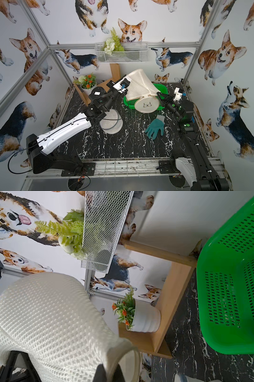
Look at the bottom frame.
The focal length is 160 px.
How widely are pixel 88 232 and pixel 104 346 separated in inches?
15.48

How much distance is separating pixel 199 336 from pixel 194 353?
55mm

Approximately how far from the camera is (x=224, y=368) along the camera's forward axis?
0.443 meters

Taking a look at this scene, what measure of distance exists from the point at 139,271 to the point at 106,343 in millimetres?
709

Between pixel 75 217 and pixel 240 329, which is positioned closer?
pixel 240 329

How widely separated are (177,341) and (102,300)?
1.647 feet

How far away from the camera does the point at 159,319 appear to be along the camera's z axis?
0.670 metres

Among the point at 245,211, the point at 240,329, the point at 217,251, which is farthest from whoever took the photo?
the point at 217,251

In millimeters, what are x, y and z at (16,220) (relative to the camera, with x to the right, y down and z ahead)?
(-459, -254, 597)

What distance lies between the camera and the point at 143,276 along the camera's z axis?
831mm

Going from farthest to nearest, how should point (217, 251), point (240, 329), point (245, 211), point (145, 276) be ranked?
1. point (145, 276)
2. point (217, 251)
3. point (240, 329)
4. point (245, 211)

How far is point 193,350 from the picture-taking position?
0.568 metres

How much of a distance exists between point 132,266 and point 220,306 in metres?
0.427

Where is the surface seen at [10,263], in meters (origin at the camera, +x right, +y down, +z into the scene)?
(-0.680, -0.126, 0.845)

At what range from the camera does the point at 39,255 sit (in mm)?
765

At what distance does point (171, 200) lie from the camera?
0.496m

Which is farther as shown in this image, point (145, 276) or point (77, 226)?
point (145, 276)

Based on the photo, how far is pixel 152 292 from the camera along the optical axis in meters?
0.945

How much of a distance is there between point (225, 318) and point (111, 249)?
346 mm

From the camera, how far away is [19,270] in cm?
89.8

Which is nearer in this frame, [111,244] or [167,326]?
[111,244]

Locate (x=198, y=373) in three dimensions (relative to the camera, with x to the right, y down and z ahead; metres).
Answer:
(0.215, 0.247, 0.526)

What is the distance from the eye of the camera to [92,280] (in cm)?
91.0
